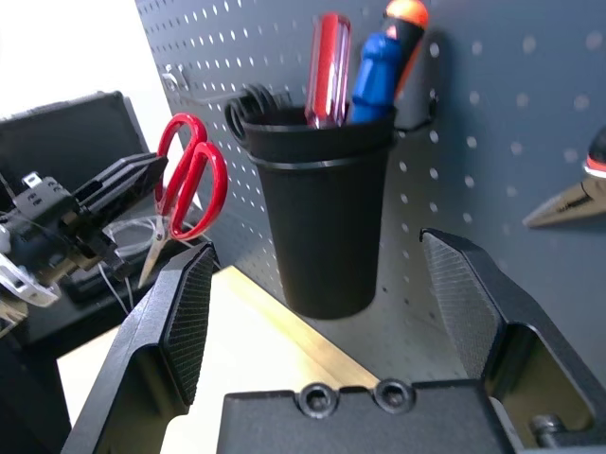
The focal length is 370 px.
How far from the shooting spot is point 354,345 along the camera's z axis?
1.338 ft

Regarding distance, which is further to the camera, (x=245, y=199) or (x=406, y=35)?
(x=245, y=199)

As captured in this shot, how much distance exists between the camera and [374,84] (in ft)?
0.58

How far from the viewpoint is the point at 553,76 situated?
0.14 meters

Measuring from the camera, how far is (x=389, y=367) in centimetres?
36.9

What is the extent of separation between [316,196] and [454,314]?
10.0 cm

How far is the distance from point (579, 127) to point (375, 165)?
8.4 centimetres

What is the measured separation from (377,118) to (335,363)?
32.3cm

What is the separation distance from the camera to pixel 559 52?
0.460 feet

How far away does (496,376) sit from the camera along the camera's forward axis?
8.0 cm

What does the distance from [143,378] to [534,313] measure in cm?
8.5

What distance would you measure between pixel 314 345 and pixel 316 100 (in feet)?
1.05

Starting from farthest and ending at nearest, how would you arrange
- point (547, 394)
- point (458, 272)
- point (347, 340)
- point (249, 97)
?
point (347, 340), point (249, 97), point (458, 272), point (547, 394)

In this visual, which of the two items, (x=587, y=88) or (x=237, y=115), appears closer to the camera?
(x=587, y=88)

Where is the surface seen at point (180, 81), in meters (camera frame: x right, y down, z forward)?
(-0.153, -0.187, 0.472)

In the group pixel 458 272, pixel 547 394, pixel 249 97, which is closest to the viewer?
pixel 547 394

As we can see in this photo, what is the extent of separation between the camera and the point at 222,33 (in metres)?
0.35

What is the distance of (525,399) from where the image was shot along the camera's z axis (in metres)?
0.07

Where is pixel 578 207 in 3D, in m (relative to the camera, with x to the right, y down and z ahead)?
(0.113, -0.008, 0.151)

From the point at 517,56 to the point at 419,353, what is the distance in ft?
0.80

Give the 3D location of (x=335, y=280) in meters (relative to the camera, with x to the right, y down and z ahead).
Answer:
(0.020, 0.029, 0.210)

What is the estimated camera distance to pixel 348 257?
205 mm

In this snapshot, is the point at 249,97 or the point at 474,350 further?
the point at 249,97
